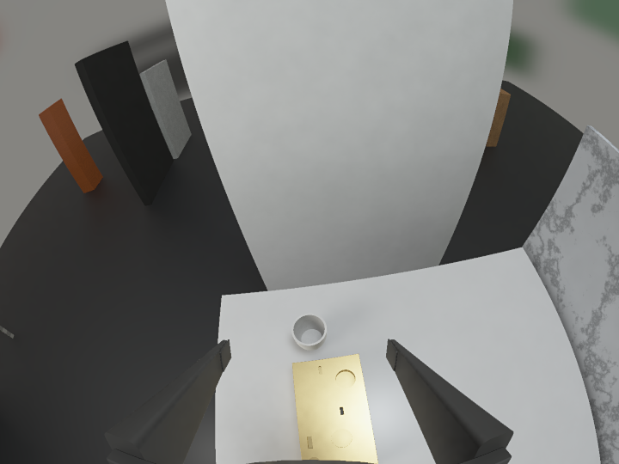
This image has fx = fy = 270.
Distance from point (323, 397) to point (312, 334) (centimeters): 12 cm
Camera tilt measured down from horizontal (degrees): 48°
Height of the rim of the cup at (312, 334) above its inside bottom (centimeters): 5 cm
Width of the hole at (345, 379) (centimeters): 3 cm
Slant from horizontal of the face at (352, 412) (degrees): 0°
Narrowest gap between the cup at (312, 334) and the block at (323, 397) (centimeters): 2 cm
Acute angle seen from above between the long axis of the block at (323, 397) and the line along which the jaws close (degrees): 84°
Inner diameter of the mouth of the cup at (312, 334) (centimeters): 5 cm
